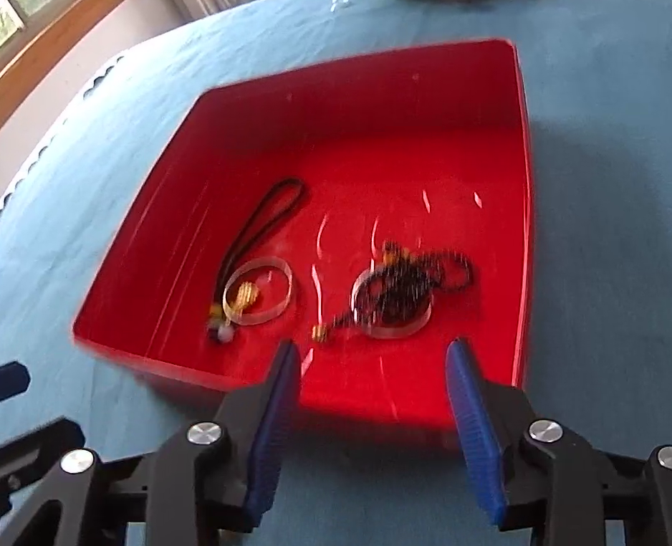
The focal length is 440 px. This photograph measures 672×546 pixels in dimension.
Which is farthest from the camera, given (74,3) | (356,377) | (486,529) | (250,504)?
(74,3)

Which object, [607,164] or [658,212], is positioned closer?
[658,212]

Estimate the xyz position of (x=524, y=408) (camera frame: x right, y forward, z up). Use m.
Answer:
(0.040, 0.087, -0.030)

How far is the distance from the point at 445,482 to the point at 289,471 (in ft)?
0.267

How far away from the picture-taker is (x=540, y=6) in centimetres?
34.3

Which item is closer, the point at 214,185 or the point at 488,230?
the point at 488,230

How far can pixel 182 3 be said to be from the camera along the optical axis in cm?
164.8

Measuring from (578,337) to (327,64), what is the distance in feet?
0.789

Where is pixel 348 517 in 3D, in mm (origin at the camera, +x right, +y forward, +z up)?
(4, 194, -121)

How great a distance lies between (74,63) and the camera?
1314 mm

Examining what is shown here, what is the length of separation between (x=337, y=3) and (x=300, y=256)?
1.268 feet

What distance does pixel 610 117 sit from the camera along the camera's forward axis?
0.250 meters

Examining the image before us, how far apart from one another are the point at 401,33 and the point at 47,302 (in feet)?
1.486

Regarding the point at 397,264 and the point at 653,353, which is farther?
the point at 397,264

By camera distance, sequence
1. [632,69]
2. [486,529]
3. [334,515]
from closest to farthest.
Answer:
[486,529]
[334,515]
[632,69]

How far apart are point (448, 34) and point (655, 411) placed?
0.362m

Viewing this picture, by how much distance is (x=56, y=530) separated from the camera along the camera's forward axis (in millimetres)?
58

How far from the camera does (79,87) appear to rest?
1356 mm

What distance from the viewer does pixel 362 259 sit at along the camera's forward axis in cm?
27.1

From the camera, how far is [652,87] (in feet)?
0.811

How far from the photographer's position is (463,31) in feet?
1.185

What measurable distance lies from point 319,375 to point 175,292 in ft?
0.453

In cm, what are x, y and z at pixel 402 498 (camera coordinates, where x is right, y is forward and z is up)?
(3.0, 19.0, -10.8)
